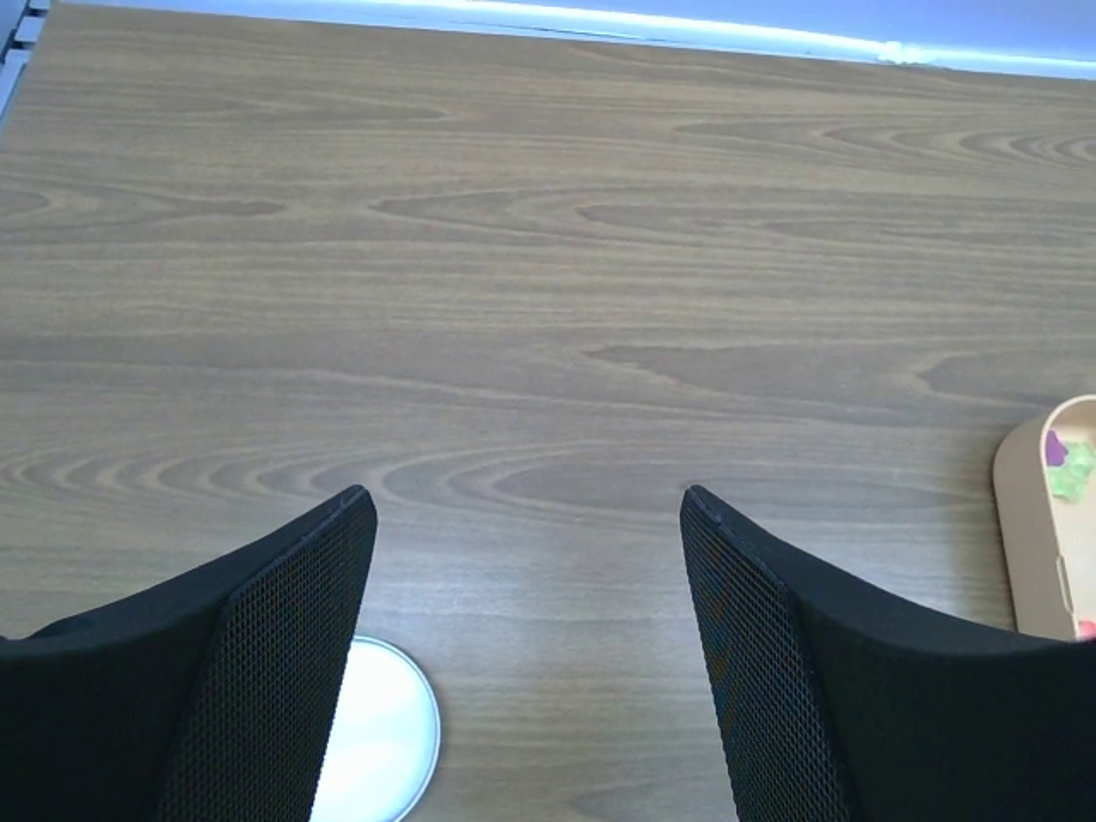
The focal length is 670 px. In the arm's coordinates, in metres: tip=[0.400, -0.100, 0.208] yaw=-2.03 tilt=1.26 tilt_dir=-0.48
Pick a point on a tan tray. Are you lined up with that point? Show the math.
Tan tray: at (1045, 483)
Spot straight below the gripper: (515, 604)
Error right in the picture ≈ 0.252 m
Error up in the picture ≈ 0.051 m
Picture right, in the arm's axes = (cos(yaw), sin(yaw)) = (cos(-2.03), sin(-2.03)) = (-0.443, -0.896)
Picture up, in the arm's axes = (-sin(yaw), cos(yaw)) = (0.896, -0.443)
Move = error right × picture right + error up × picture up = 0.252 × (-0.443, -0.896) + 0.051 × (0.896, -0.443) = (-0.066, -0.248) m
Target = tip + move = (0.400, -0.100) + (-0.066, -0.248) = (0.334, -0.348) m
Distance to move = √((-0.066)² + (-0.248)²) = 0.257 m
Lined up (within 0.02 m)? 0.257 ≥ 0.02, so no
